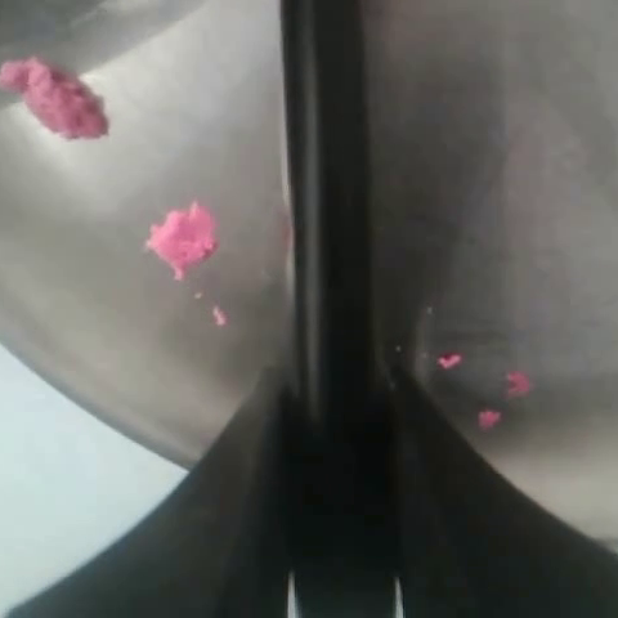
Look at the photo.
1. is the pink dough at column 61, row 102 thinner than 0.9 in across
yes
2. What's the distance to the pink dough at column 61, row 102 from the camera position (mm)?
about 123 mm
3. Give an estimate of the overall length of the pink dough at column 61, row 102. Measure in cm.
about 2.2 cm
